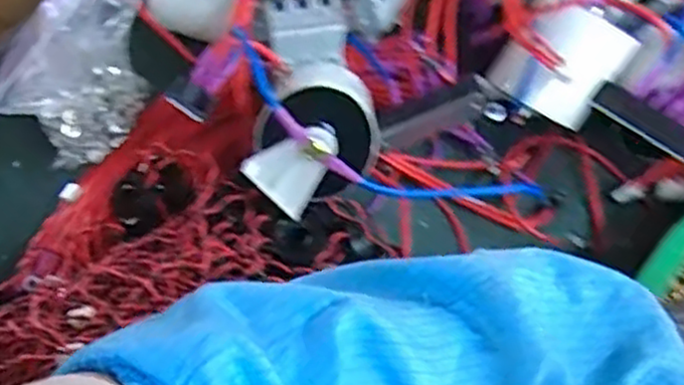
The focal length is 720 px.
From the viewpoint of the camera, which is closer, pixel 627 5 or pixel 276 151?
pixel 276 151

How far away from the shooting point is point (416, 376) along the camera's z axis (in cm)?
27.9

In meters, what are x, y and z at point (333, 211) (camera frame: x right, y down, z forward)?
(-0.009, 0.015, 0.508)

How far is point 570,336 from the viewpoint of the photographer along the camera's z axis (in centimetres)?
33.6

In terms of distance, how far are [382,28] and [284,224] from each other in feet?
0.697

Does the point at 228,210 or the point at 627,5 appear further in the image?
the point at 627,5

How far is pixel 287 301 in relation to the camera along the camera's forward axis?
28.6 cm

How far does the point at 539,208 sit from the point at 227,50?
26.9cm

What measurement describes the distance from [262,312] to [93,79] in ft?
1.159

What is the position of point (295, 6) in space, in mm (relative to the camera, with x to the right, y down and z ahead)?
(-40, -139, 573)

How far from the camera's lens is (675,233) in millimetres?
521

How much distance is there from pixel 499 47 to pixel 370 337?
1.289 feet

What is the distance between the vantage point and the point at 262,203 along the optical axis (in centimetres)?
50.8

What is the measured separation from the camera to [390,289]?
0.335 meters

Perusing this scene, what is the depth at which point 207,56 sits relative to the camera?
1.676 feet

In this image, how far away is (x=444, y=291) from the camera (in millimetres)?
328

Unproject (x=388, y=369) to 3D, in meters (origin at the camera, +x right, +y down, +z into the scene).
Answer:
(0.017, 0.069, 0.280)

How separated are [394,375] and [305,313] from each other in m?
0.042

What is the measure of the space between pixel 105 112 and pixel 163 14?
110 mm

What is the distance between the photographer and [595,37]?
586 mm
